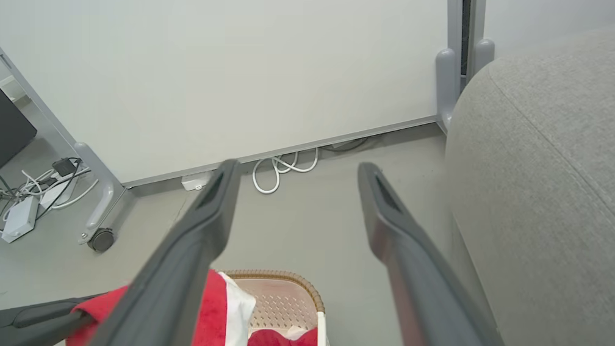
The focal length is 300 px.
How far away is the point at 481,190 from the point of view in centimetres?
33.4

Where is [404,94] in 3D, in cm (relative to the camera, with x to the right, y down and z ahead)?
(22.9, -18.5, 70.1)

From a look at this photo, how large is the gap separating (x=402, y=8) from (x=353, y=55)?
0.427ft

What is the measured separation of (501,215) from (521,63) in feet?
0.582

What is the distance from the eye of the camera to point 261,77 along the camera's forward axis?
2.194ft

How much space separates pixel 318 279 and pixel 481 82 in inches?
17.13

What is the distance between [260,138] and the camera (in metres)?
0.783

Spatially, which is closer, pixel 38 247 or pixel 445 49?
pixel 445 49

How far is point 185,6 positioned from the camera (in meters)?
0.566

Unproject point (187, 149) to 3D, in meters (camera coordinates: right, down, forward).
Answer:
(-0.330, -0.065, 0.805)

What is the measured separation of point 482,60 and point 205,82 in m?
0.625

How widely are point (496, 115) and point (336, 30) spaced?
398mm

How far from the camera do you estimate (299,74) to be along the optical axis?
0.665 metres

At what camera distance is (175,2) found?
1.842ft

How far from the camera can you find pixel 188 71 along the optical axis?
2.157ft

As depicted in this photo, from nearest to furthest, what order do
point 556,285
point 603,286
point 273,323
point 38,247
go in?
point 603,286 → point 556,285 → point 273,323 → point 38,247

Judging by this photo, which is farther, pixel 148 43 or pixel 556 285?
pixel 148 43

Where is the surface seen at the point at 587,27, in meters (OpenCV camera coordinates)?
(0.588, -0.303, 0.591)

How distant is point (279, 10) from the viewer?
0.574m

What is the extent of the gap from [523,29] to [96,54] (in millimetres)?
926

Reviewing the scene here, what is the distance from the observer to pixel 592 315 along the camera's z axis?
186 mm

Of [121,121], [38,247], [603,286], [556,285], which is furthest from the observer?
[38,247]
